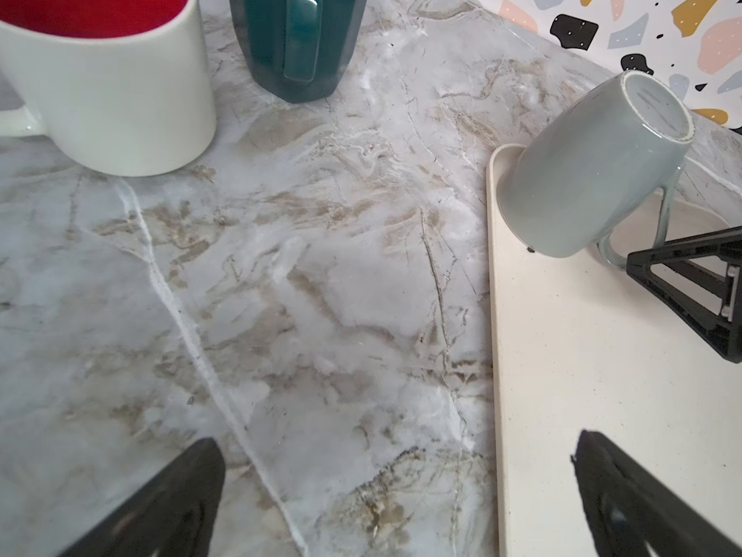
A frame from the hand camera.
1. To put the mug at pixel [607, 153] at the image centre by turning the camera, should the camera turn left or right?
Right
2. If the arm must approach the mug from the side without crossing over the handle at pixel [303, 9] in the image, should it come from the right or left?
Right
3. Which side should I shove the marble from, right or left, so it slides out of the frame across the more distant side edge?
Left
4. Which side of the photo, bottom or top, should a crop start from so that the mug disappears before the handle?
Bottom
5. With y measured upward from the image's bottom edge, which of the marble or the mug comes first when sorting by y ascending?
The marble
